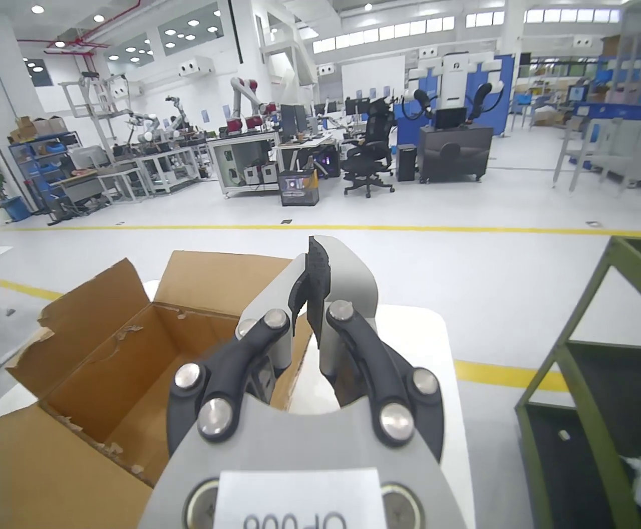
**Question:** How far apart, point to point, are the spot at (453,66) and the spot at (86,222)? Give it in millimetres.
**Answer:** ~5623 millimetres

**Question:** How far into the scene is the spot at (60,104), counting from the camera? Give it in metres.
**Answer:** ~4.473 metres

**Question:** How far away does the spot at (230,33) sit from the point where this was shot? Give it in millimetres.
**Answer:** ~5346 millimetres

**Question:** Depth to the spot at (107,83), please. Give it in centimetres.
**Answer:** ~445.0 centimetres

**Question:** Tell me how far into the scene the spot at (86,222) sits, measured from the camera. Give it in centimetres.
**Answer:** ~364.5 centimetres

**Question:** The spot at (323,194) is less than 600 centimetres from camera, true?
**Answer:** Yes

